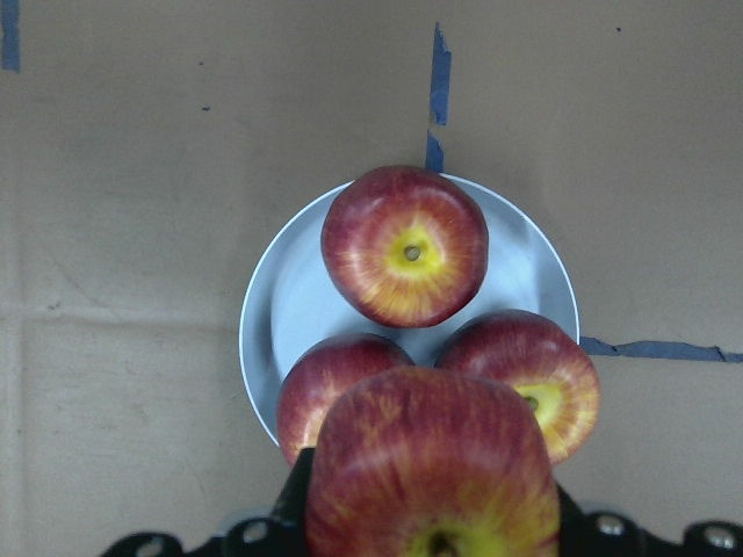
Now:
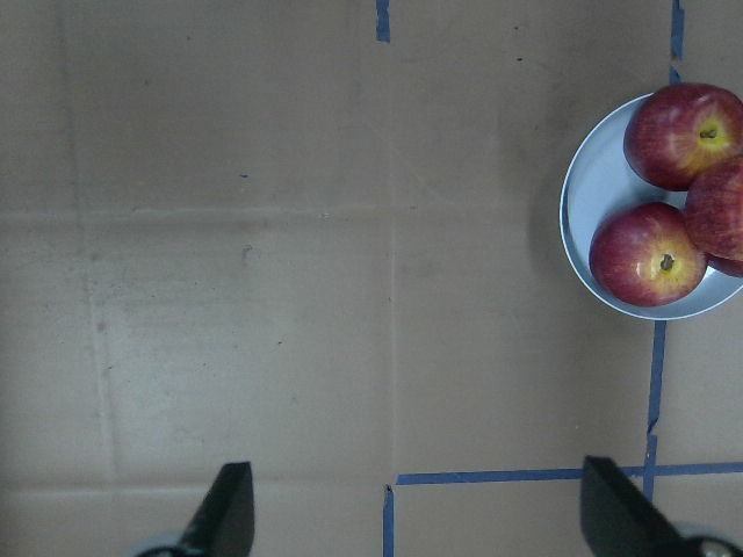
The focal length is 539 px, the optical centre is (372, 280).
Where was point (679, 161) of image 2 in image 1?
[361, 292]
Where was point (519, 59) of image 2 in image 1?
[206, 109]
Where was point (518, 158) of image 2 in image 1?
[202, 249]
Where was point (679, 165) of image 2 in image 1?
[362, 297]
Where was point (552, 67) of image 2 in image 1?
[252, 124]
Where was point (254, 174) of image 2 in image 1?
out of view
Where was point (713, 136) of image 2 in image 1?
[414, 257]
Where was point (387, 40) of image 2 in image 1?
[15, 68]
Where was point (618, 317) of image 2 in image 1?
hidden
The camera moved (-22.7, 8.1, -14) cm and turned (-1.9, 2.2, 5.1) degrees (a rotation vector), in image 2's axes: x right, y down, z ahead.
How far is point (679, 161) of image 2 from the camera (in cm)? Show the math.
Same point in image 1: (361, 292)
Lens distortion: small
With the camera's turn undone = (361, 292) rotated by (1.9, -2.2, -5.1) degrees = (341, 276)
Parallax in x = 341 − 679 = -338 px
Pixels from centre = 341 − 372 = -31 px
Depth = (focal length × move right − pixels from centre × move ahead) ÷ parallax = (539 × (-22.7) − (-31) × (-14)) ÷ (-338) = (-12235.3 − 434) ÷ (-338) = -12669.3 ÷ (-338) = 37.5 cm
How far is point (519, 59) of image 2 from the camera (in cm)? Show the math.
Same point in image 1: (206, 109)
Lens distortion: small
With the camera's turn undone = (206, 109) rotated by (1.9, -2.2, -5.1) degrees = (165, 104)
Parallax in x = 165 − 519 = -354 px
Pixels from centre = 165 − 372 = -207 px
Depth = (focal length × move right − pixels from centre × move ahead) ÷ parallax = (539 × (-22.7) − (-207) × (-14)) ÷ (-354) = (-12235.3 − 2898) ÷ (-354) = -15133.3 ÷ (-354) = 42.7 cm
